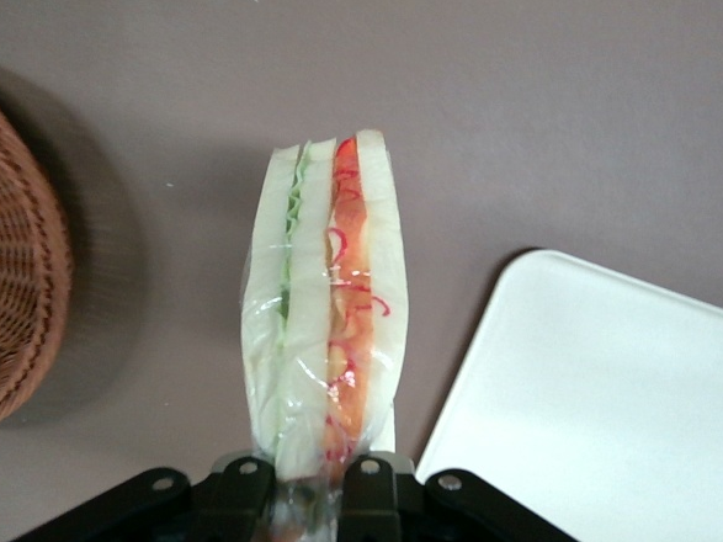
What's the depth of the spot at (202, 75) in this frame? Answer in cm. Roughly is fine. 33
Camera-wise, the spot at (122, 217) or the spot at (423, 511), which is closer? spot at (423, 511)
Could you estimate how far the spot at (499, 72) is from the camera? Answer in cm. Roughly is fine. 32
Tell me how far into the scene the spot at (552, 214) sits, measured from the camera. Answer in cm. Roughly is fine. 34
Estimate depth: the spot at (537, 190). Answer in cm. Roughly is fine. 34
what is distance between the spot at (357, 44) and the spot at (202, 75)
Answer in cm. Roughly is fine. 11
Determine the distance from the spot at (552, 214) to the spot at (499, 72). Answer in cm. Roughly is fine. 11
How far away does the spot at (357, 44) sit from the point where this was shot? Answer in cm. Roughly is fine. 32
